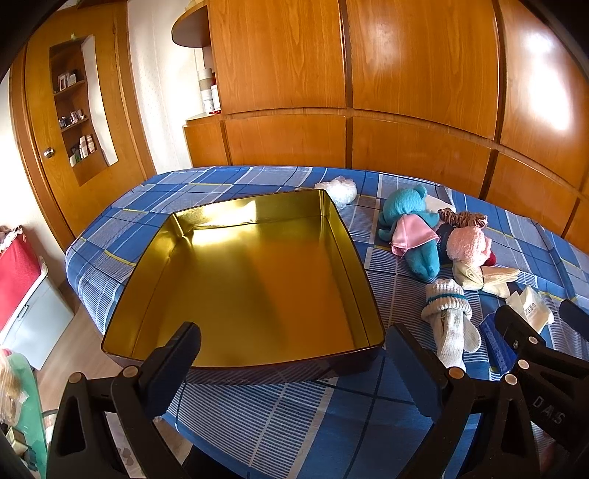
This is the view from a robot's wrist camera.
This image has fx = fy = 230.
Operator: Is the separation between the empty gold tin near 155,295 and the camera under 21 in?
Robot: yes
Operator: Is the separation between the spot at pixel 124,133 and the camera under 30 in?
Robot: no
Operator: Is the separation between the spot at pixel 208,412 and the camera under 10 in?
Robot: yes
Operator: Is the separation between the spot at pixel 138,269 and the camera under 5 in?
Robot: no
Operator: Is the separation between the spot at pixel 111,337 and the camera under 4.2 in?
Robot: no
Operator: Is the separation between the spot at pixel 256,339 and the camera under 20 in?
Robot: yes
